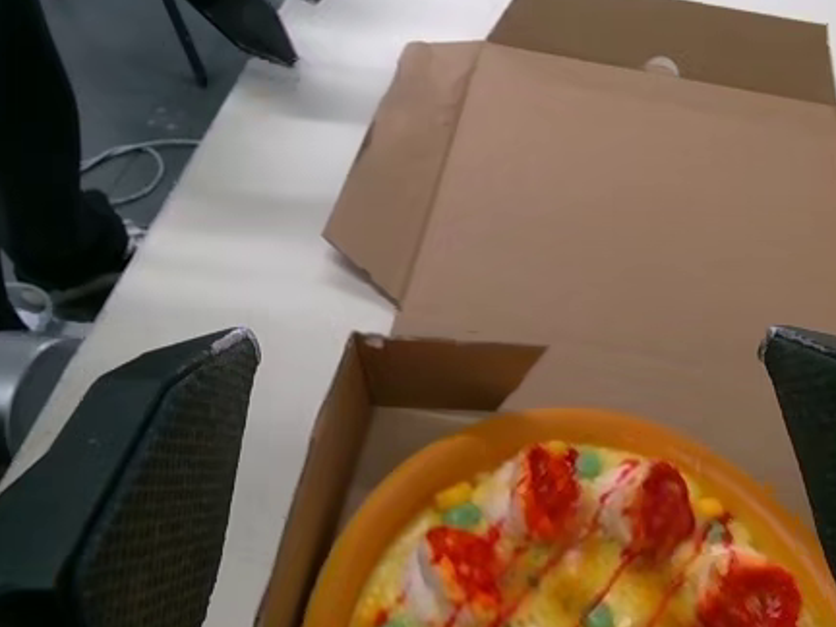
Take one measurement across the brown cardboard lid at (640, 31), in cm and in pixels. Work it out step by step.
Physical span: about 18.2 cm
Edges: (507, 7), (831, 66)
Apparent span = sqrt((831 - 507)^2 + (66 - 7)^2) = 329 px
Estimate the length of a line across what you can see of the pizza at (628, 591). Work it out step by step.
Physical span: about 12.4 cm
Edges: (360, 591), (802, 591)
Apparent span = 802 - 360 = 442 px
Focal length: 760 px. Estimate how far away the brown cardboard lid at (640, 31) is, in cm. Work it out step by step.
Depth = focal length * physical span / apparent span = 760 * 18.2 / 329 = 42.0 cm
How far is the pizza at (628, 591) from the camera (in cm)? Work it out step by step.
Depth = focal length * physical span / apparent span = 760 * 12.4 / 442 = 21.3 cm
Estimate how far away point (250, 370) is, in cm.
10.2
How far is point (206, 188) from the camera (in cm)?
33.9
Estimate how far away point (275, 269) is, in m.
0.314
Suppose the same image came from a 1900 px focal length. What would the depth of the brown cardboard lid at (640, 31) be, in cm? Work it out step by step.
Depth = focal length * physical span / apparent span = 1900 * 18.2 / 329 = 105.1 cm
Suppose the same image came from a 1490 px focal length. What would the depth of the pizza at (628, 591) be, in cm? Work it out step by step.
Depth = focal length * physical span / apparent span = 1490 * 12.4 / 442 = 41.8 cm
